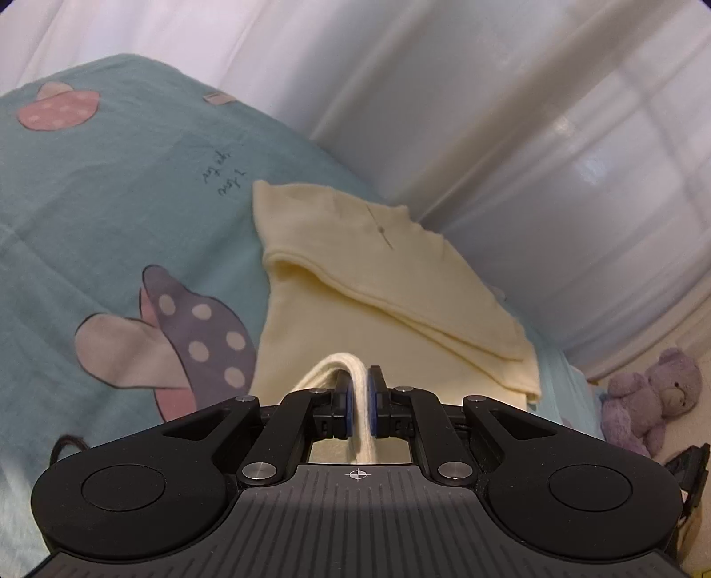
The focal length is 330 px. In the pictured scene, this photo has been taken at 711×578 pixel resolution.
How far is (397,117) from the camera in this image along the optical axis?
0.485 meters

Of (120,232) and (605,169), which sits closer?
(120,232)

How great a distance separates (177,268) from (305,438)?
0.209 metres

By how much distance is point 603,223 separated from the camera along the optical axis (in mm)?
558

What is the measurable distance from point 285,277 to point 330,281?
0.143 ft

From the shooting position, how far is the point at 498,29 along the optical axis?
353 millimetres

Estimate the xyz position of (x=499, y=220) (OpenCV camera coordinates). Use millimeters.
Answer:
(282, -143, 610)

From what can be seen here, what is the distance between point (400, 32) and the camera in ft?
1.263

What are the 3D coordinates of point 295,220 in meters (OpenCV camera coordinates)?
(-0.063, -0.075, 0.337)

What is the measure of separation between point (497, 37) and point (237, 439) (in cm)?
56.8

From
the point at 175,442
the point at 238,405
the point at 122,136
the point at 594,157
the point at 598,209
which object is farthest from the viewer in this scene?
the point at 598,209

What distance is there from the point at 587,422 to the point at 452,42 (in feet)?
2.465

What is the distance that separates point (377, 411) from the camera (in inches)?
3.93

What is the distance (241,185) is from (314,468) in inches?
13.59

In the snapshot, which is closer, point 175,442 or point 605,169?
point 175,442

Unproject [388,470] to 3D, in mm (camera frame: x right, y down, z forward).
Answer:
(6, 36, 61)

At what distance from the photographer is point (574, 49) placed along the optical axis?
33.1cm

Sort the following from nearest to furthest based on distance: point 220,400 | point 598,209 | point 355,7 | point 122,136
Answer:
point 220,400 < point 122,136 < point 355,7 < point 598,209

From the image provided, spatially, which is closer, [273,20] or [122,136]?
[122,136]

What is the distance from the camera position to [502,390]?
388 millimetres

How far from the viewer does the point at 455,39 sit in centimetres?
37.9

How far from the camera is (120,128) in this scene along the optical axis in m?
0.278

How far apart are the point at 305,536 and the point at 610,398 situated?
87.6 centimetres
